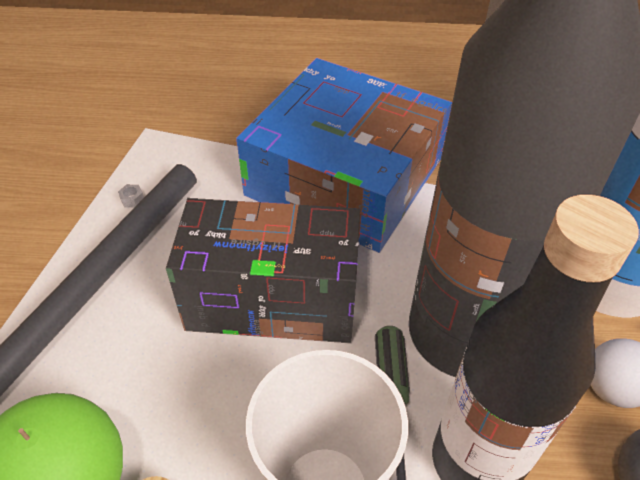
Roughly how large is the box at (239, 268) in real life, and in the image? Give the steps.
Real size ≈ 12.5 cm
Edge pixels: (167, 264), (356, 276)
Size in pixels = sqrt((356 - 167)^2 + (276 - 264)^2) = 189 px
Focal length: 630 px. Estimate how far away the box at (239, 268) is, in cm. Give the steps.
Distance from the camera = focal length * real size / size in pixels = 630 * 12.5 / 189 = 41.7 cm
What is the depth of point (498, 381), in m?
0.293
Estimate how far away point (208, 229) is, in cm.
43.7
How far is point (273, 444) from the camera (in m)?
0.364
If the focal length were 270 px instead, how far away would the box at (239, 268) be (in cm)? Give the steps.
Distance from the camera = focal length * real size / size in pixels = 270 * 12.5 / 189 = 17.9 cm
